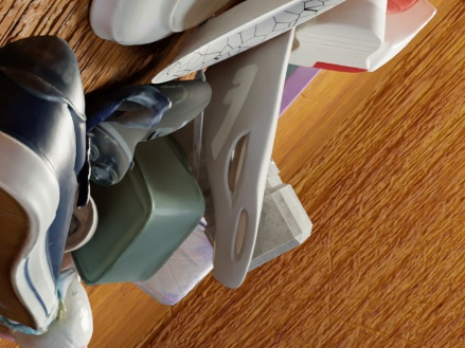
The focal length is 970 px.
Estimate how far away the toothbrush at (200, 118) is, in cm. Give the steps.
Opposite edges: (204, 22), (202, 191)
Physical span across the view: about 13.7 cm
Apparent span = sqrt((204 - 202)^2 + (191 - 22)^2) = 169 px
Depth = focal length * physical span / apparent span = 970 * 13.7 / 169 = 78.6 cm
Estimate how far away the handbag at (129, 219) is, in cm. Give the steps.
Opposite edges: (78, 272), (190, 171)
Physical span across the view: about 13.0 cm
Apparent span = sqrt((190 - 78)^2 + (272 - 171)^2) = 151 px
Depth = focal length * physical span / apparent span = 970 * 13.0 / 151 = 83.5 cm
